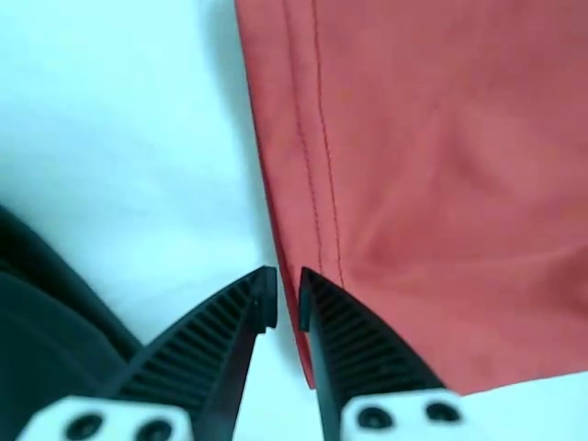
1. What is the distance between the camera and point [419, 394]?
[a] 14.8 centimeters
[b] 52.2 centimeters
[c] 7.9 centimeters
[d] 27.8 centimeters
[c] 7.9 centimeters
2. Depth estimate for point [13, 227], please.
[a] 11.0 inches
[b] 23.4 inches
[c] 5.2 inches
[c] 5.2 inches
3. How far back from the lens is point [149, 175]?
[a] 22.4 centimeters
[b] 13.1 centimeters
[b] 13.1 centimeters
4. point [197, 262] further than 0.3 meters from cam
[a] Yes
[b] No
[b] No
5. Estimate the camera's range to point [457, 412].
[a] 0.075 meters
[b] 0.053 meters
[a] 0.075 meters
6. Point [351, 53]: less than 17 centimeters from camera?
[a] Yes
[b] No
[a] Yes
